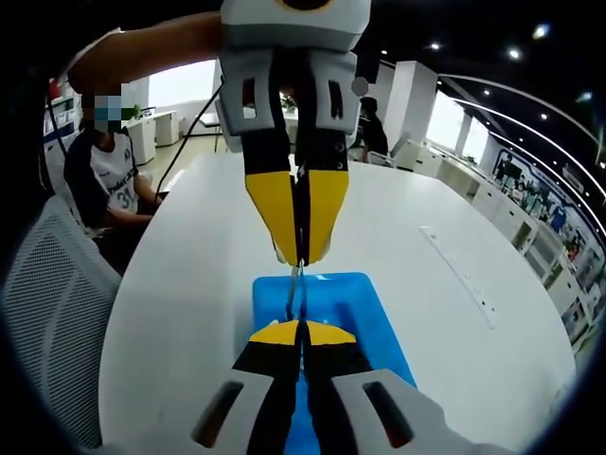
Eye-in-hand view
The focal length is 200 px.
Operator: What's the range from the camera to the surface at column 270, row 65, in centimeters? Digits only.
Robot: 8.0
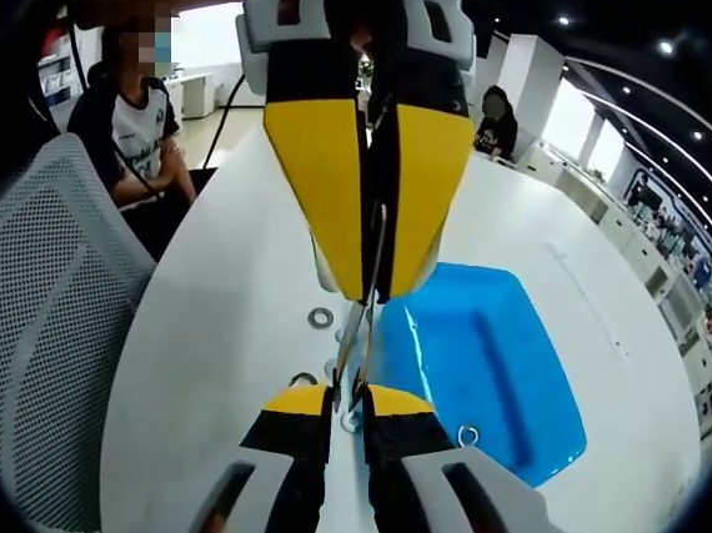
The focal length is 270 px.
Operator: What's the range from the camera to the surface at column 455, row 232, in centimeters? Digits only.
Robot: 33.8
